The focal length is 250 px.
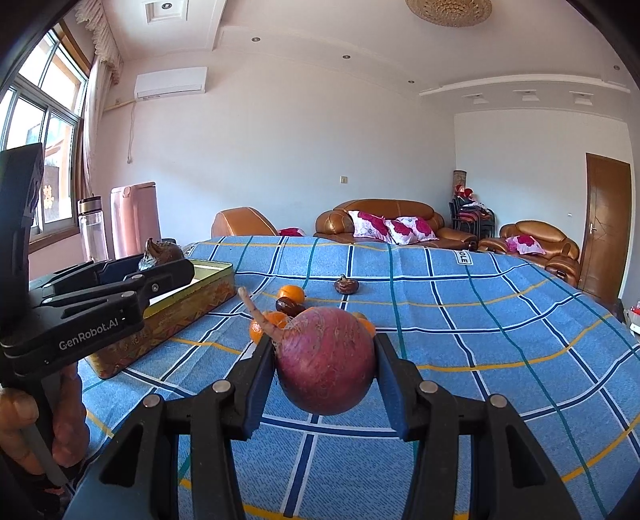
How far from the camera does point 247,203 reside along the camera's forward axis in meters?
2.500

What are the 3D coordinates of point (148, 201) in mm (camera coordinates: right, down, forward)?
(-399, -169, 440)

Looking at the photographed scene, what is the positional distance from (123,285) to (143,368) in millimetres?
171

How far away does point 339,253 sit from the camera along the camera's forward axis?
478 mm

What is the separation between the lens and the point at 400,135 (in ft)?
10.280

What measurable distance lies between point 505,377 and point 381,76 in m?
3.975

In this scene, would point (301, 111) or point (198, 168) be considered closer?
point (198, 168)

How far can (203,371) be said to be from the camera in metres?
0.214

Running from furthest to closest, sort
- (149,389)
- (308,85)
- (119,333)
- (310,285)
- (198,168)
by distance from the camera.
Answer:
(308,85) → (198,168) → (310,285) → (149,389) → (119,333)

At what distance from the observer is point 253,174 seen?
243.4 centimetres

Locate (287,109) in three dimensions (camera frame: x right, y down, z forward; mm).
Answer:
(-414, -1919, 2339)

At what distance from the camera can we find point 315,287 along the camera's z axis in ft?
1.427

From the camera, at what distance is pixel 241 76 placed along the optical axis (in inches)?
77.06

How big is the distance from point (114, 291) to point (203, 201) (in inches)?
101.78

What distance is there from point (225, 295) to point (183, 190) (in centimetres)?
235.3

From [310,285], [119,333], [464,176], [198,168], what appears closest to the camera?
[119,333]

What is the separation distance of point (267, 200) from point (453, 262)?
8.088 feet

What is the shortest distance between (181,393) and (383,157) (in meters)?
3.557

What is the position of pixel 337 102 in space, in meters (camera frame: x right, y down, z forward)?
(0.179, -2.210, 2.564)

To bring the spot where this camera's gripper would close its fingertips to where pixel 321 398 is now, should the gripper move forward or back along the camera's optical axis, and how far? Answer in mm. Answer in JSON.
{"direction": "back", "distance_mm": 40}

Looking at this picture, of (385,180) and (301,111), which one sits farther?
(385,180)

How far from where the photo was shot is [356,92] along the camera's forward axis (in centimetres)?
262.2

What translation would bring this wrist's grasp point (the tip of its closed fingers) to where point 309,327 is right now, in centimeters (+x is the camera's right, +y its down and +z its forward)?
(-0.7, -1.5, -2.9)

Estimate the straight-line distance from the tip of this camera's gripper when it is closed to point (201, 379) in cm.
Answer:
15.4

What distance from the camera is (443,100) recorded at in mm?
3079

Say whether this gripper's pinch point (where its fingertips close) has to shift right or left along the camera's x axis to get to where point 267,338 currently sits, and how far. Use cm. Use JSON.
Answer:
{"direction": "left", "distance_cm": 2.6}
